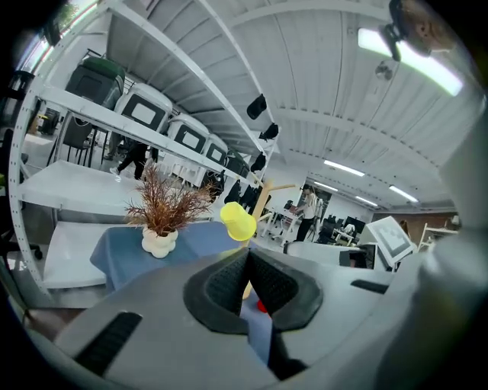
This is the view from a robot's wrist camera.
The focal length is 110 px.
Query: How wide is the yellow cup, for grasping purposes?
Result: Around 55 millimetres across.
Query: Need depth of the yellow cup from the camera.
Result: Roughly 223 millimetres.
